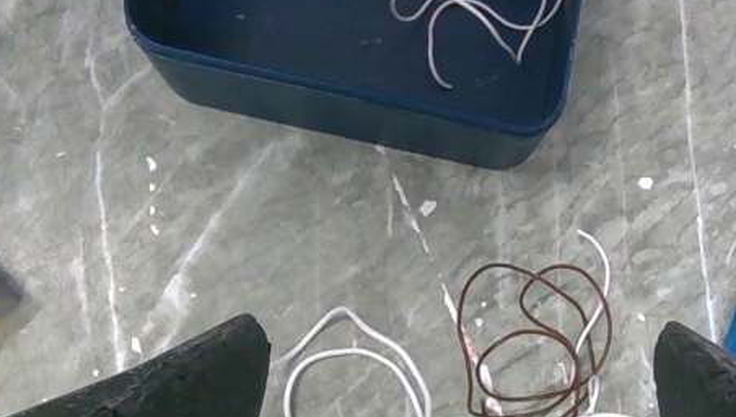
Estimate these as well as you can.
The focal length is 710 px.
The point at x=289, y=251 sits 33.7 cm from the camera.
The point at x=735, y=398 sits 9.2 cm from the camera.
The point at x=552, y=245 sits 33.6 cm from the camera.
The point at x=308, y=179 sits 34.3 cm from the camera.
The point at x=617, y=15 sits 36.1 cm from the camera.
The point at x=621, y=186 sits 34.2 cm from the camera.
